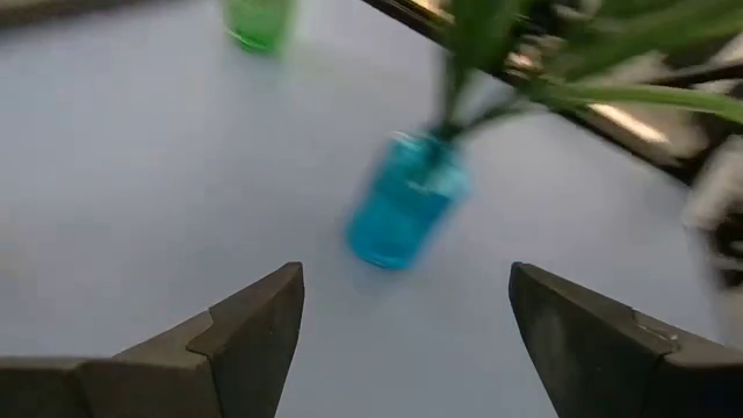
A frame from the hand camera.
how much distance between gripper fingers and the blue vase at (419, 186)
[cm] Tell me briefly.
Answer:
My estimate: 13.9 cm.
Looking at this frame, how far are the fingertips from the green vase at (251, 23) (cm)? Tell me briefly.
Answer:
roughly 38.0 cm
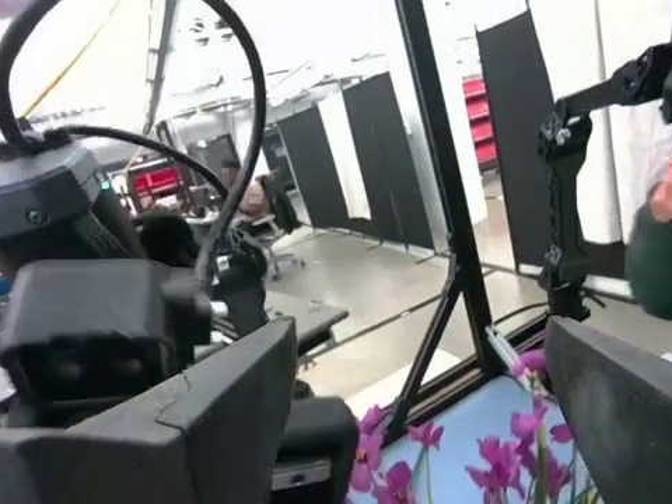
how much distance between gripper fingers and the magenta blossom at (426, 434)
[cm] Tell me briefly.
Answer:
My estimate: 27.8 cm.
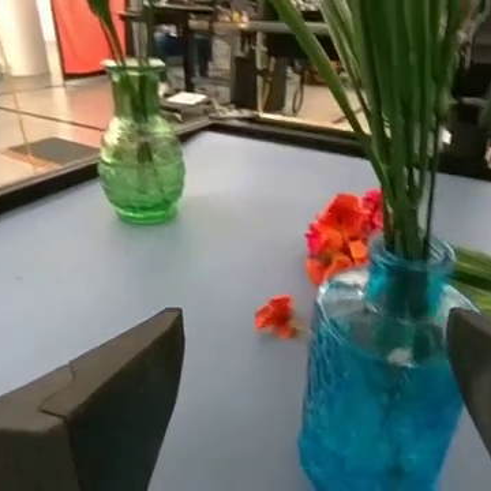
how much distance between gripper fingers and the blue vase at (381, 394)
[cm] Tell me briefly.
Answer:
My estimate: 5.3 cm.
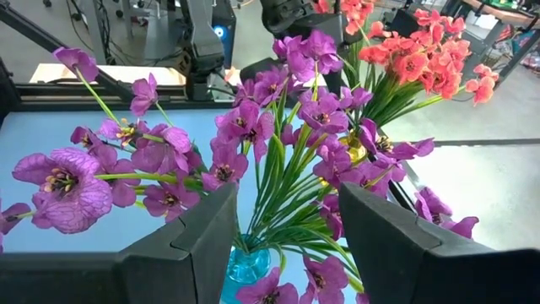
how much distance between gripper fingers and the magenta blossom at (329, 279)
[cm] Tell me briefly.
Answer:
My estimate: 8.0 cm.
